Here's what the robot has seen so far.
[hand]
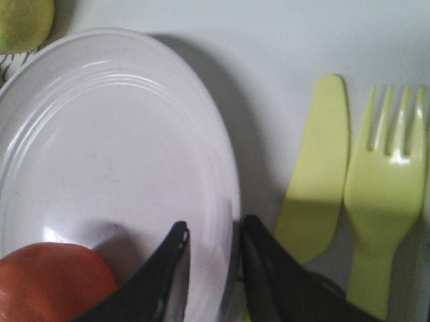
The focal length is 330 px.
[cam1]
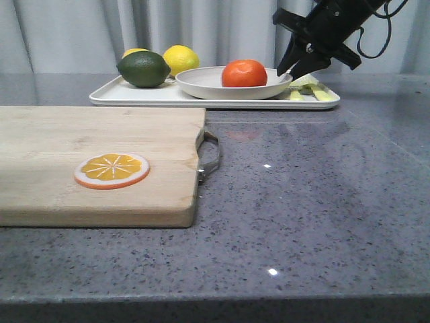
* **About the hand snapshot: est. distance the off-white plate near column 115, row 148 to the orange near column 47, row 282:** 7.8 cm.
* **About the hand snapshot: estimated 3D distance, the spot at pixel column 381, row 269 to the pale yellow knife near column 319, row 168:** 4.2 cm.
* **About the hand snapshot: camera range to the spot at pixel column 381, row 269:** 11.6 cm.
